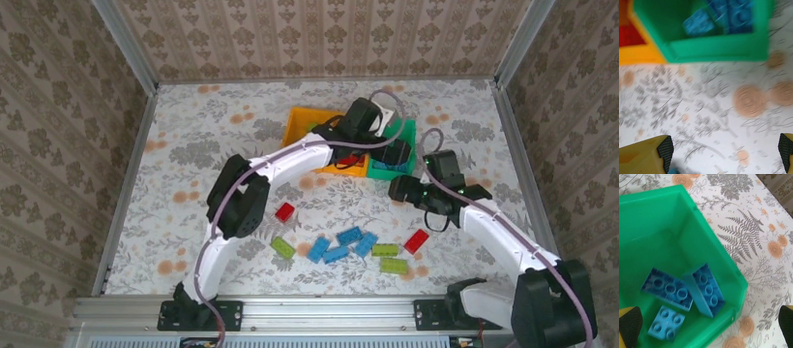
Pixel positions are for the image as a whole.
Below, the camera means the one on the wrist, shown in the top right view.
**Question:** Next target the green bin located at (715, 49): what gripper-frame move gets the fingertips there? Reply in plain English.
**Answer:** To get to the green bin located at (715, 49): 0.3 inches left, 1.8 inches up and 3.0 inches forward.

**Question:** teleop check: sideways distance from claw to the red brick located at (626, 34)? Reply in plain English.
**Answer:** 5.8 inches left, roughly.

**Question:** what's the in-plane offset to the orange-yellow bin located at (632, 56) from the tool tip's line
Reply in plain English.
**Answer:** Slide 4.9 inches left and 1.1 inches up.

**Question:** In the approach direction, what's the distance between the fingertips and the orange-yellow bin located at (632, 56)? Reply in plain English.
**Answer:** The orange-yellow bin located at (632, 56) is 4.8 inches ahead.

